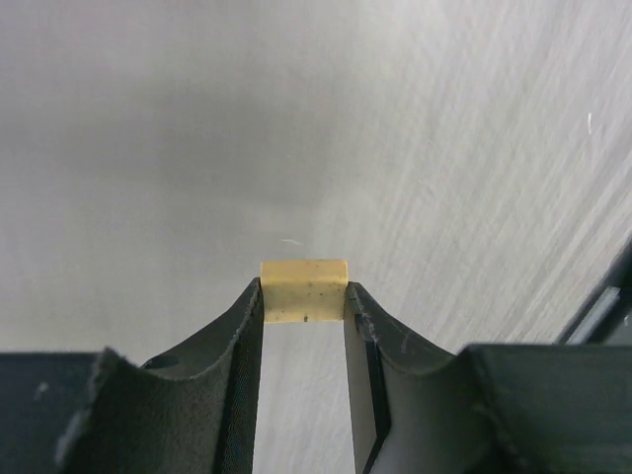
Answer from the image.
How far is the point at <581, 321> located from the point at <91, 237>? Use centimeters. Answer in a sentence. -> I get 28.1 centimetres.
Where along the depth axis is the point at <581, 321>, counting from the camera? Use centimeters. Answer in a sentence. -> It's 23.4 centimetres away.
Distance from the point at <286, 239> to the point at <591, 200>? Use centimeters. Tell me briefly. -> Roughly 15.0 centimetres.
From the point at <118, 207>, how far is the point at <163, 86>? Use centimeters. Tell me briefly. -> Around 6.3 centimetres.
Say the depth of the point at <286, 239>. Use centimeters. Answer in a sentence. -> It's roughly 19.4 centimetres from the lens.
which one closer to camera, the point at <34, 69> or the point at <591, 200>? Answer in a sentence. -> The point at <34, 69> sits closer.
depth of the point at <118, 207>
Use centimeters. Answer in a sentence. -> I'd estimate 18.2 centimetres.
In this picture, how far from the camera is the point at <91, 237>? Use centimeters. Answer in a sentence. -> That's 19.0 centimetres.
